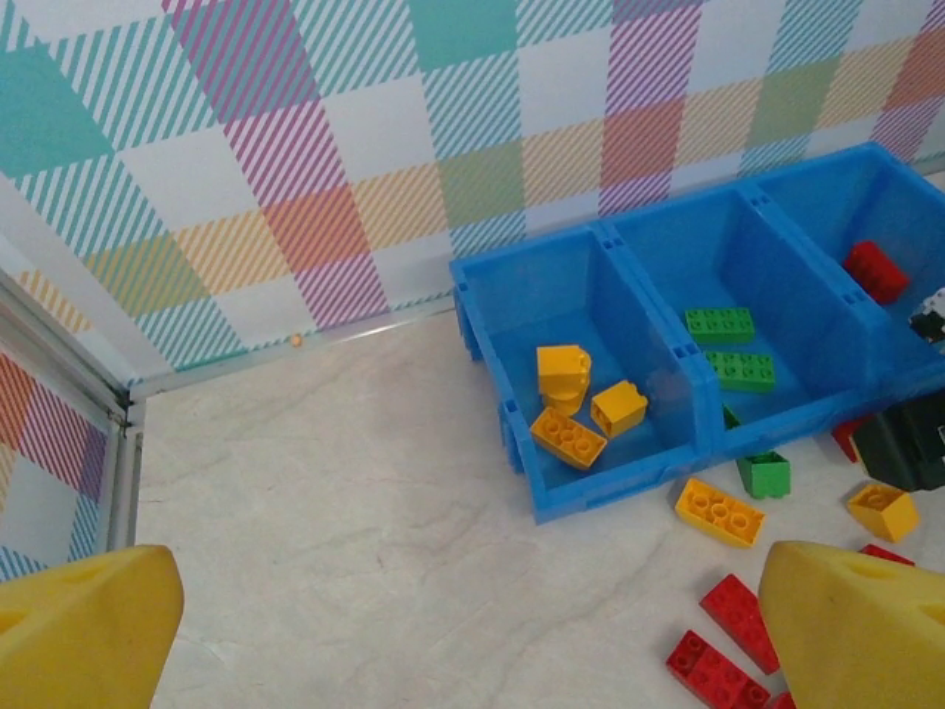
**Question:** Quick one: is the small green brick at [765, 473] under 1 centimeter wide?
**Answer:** no

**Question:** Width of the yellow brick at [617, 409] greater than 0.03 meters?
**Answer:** yes

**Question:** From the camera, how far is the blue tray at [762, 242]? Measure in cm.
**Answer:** The blue tray at [762, 242] appears at a camera distance of 54.8 centimeters.

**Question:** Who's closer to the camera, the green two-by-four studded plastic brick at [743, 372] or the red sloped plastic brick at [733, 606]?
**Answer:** The green two-by-four studded plastic brick at [743, 372] and the red sloped plastic brick at [733, 606] differ in depth, and the closer of them is the red sloped plastic brick.

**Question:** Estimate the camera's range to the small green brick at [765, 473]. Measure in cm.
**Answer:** In this image, the depth of the small green brick at [765, 473] is roughly 48.3 centimeters.

